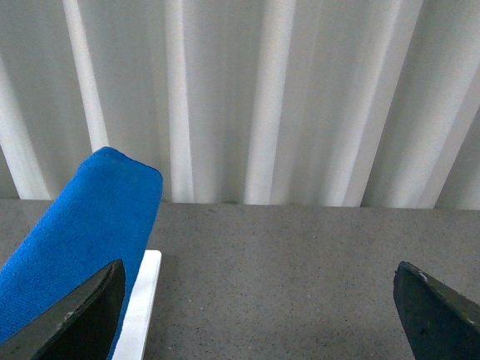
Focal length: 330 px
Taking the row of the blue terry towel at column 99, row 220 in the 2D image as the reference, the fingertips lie below it.
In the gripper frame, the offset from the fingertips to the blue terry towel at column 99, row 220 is 5 in left, 4 in down and 8 in forward.
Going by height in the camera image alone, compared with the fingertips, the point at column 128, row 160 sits higher.
